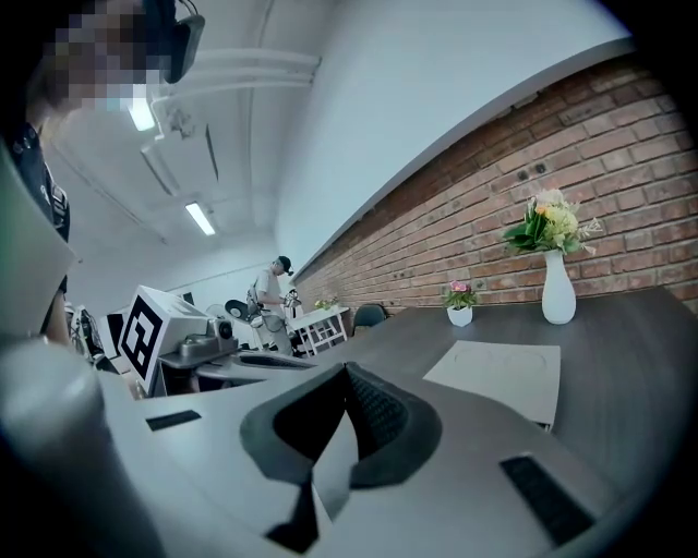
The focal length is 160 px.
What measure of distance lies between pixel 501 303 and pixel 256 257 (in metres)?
4.267

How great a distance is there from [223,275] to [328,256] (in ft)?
10.186

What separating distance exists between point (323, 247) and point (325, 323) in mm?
757

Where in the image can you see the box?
(504, 376)

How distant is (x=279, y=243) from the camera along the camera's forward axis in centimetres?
342.9

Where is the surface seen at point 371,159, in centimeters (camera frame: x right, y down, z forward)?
(10.9, -62.9, 73.1)

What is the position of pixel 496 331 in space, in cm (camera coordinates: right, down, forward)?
(44.1, 15.2, 38.6)

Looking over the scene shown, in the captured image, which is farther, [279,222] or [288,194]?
[279,222]

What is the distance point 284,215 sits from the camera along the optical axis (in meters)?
2.521

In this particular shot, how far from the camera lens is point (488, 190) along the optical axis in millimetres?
455

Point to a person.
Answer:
[269, 291]

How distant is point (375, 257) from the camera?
3.668 ft

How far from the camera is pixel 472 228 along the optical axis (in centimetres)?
55.5

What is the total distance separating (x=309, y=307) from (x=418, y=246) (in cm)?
265.1

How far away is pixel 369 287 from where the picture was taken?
127.6cm

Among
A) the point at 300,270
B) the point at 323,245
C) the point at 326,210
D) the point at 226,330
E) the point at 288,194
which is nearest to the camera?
the point at 226,330

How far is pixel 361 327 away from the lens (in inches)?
53.64

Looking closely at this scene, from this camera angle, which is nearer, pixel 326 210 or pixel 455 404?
pixel 455 404

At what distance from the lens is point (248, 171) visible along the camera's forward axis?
2.008 meters
